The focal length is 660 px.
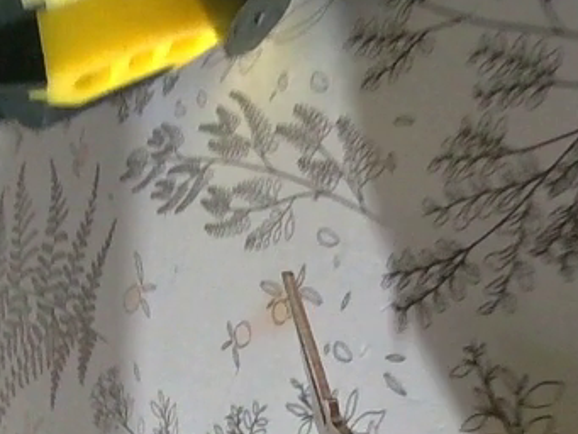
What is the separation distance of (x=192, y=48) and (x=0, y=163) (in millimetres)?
178

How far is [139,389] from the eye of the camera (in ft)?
0.563

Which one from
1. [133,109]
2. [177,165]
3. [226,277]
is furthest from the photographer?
[133,109]

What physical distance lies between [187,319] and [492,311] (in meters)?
0.085

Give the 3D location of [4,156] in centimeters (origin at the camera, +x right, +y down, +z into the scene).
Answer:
(-12.5, -2.6, 30.4)

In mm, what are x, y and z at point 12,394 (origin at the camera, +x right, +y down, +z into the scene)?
(-95, 61, 232)

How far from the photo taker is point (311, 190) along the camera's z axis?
0.141 meters

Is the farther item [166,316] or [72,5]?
[166,316]

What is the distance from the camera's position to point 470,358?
0.332 feet

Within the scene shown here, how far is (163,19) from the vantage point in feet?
0.478

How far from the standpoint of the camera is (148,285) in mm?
181

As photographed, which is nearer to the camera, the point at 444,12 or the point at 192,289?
the point at 444,12

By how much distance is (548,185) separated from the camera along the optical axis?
0.325 feet

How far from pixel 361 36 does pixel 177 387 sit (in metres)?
0.091

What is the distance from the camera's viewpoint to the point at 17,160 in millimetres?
288

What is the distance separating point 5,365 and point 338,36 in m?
0.175

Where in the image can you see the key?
[314, 367]

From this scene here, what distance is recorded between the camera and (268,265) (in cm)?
14.5
